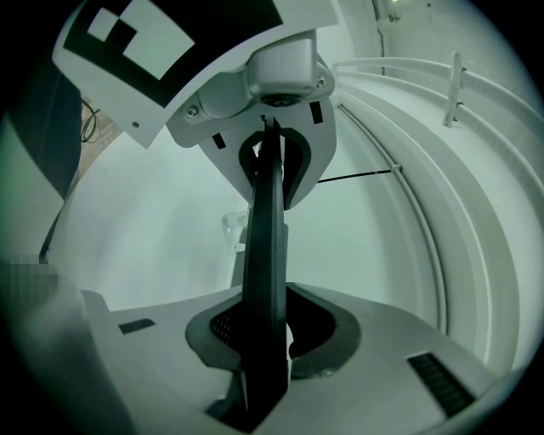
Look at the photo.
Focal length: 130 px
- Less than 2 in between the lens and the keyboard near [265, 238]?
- no
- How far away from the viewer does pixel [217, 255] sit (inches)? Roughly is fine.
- Close to 18 in.
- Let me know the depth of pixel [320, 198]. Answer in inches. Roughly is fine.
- About 33 in from the camera.
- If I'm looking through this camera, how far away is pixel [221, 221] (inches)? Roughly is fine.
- Depth: 20 in.
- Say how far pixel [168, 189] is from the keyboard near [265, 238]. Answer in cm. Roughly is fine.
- About 39 cm apart.
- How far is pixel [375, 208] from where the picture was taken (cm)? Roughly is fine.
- Estimated at 67 cm.
